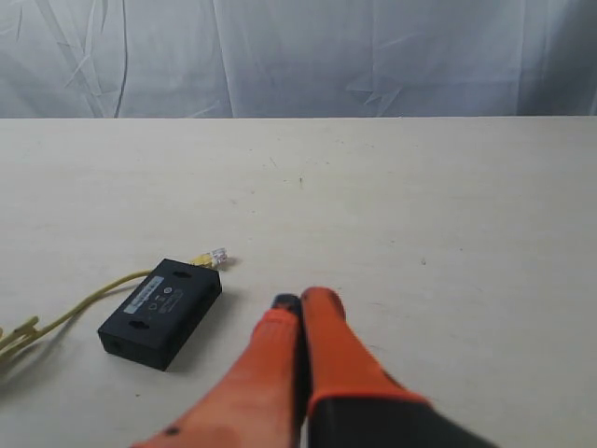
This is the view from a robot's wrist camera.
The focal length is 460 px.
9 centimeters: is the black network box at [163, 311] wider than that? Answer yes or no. no
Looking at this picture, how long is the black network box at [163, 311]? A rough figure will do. around 9 centimeters
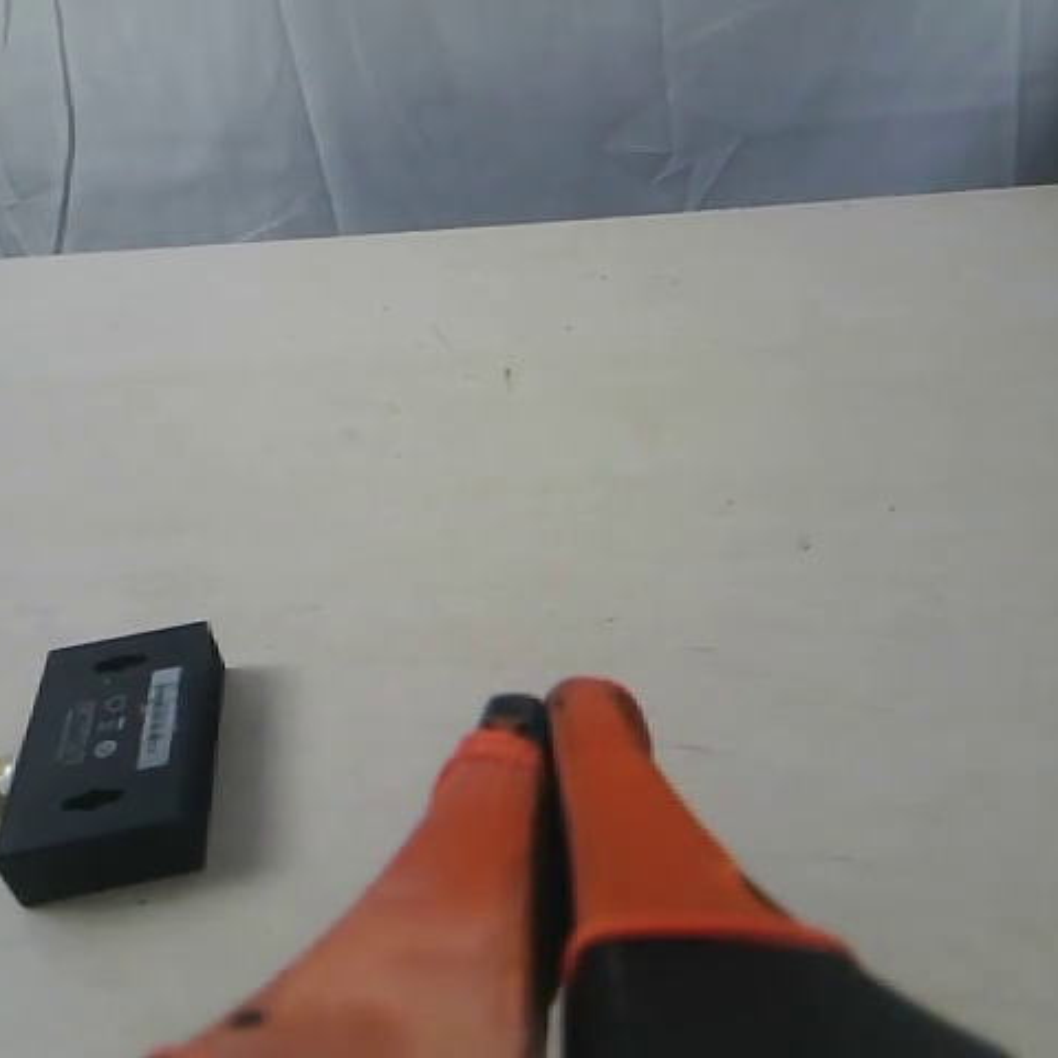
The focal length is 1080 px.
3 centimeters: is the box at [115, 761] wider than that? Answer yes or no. yes
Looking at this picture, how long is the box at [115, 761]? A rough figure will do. around 8 centimeters
